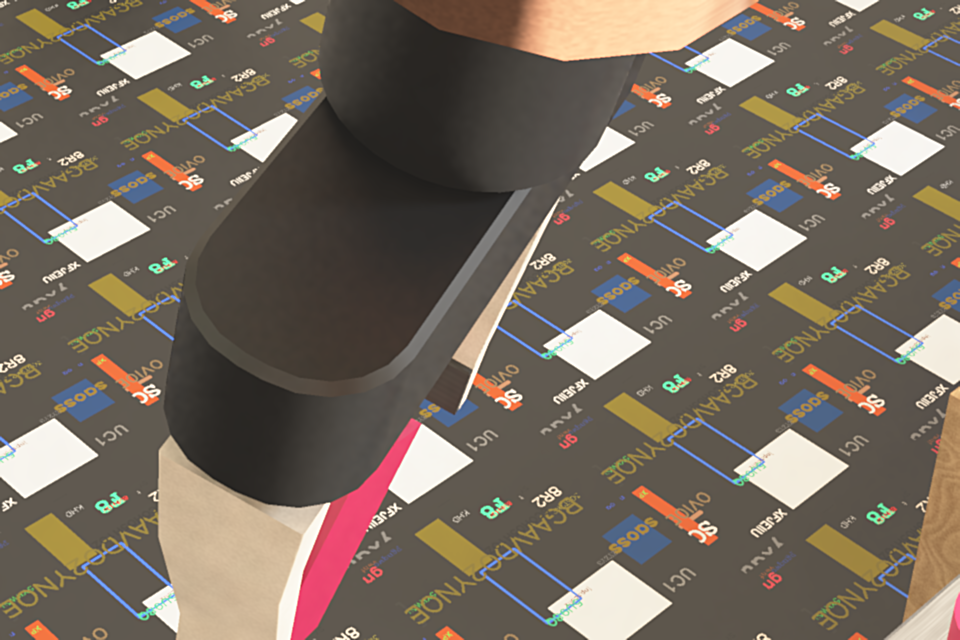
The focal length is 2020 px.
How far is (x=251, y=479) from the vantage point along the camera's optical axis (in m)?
0.340

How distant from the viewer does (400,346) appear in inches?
12.79

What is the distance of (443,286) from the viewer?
334mm

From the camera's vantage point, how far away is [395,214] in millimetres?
341

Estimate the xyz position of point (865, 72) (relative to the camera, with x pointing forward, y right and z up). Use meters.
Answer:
(2.624, 0.500, 0.321)

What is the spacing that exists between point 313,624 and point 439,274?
0.672ft

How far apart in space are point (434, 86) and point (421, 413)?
1.793 meters

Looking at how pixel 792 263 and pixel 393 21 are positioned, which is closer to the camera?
pixel 393 21

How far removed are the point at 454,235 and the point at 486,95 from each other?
0.091 ft

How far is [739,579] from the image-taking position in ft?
6.344

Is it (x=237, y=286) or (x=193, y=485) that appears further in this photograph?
(x=193, y=485)

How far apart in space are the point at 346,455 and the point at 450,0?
8.4cm

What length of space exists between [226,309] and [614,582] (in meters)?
1.636

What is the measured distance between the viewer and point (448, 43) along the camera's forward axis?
1.041 ft

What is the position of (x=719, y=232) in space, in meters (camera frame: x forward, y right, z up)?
(2.357, 0.279, 0.102)

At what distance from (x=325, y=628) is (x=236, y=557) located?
153.3 cm

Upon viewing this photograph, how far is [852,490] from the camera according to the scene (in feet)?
6.654

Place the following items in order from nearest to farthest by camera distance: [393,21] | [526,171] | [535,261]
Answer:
1. [393,21]
2. [526,171]
3. [535,261]

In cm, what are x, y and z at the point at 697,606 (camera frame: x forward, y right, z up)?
(190.7, 20.5, -27.0)

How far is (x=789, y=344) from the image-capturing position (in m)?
2.202

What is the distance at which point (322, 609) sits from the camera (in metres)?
0.519

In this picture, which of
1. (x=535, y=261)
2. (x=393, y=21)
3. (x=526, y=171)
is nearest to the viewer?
(x=393, y=21)
